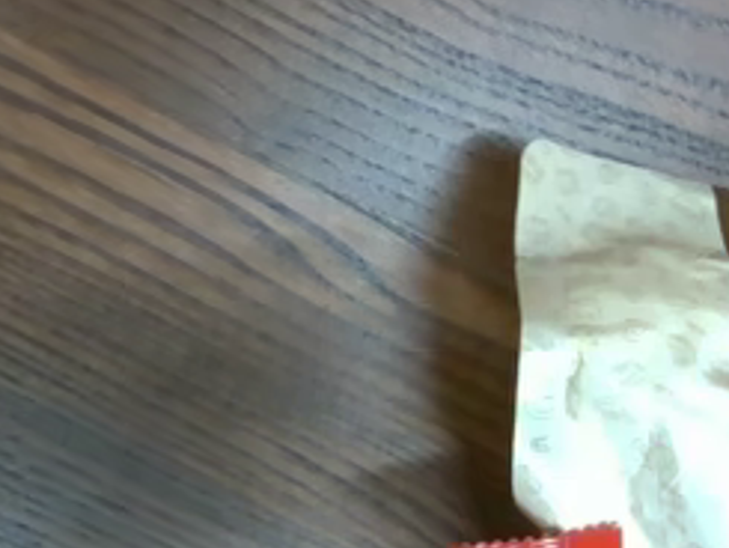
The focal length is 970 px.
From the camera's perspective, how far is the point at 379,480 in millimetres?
228

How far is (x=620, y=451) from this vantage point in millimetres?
195

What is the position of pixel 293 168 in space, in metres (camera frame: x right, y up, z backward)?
(-0.016, 0.023, -0.215)

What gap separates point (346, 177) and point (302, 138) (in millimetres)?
13

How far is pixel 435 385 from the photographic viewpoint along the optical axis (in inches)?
8.96

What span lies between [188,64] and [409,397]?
0.09 metres

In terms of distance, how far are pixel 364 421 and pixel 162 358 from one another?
1.94 inches

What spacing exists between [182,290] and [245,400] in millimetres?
29

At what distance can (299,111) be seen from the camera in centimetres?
21.4

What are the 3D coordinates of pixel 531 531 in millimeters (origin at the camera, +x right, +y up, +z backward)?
(40, -62, -237)

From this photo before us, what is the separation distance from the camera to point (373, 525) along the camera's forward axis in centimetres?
23.0

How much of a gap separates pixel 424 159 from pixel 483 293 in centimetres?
3.3

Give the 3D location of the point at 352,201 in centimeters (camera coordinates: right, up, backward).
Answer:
(-0.3, 1.6, -21.9)

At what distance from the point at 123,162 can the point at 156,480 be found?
7.3 cm

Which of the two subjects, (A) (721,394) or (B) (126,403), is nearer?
(A) (721,394)

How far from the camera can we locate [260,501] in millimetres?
224

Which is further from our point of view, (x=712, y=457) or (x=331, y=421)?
(x=331, y=421)

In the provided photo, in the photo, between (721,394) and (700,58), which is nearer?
(721,394)

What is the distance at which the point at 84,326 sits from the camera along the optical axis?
0.693 ft

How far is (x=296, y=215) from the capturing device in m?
0.22

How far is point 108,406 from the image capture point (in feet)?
0.70
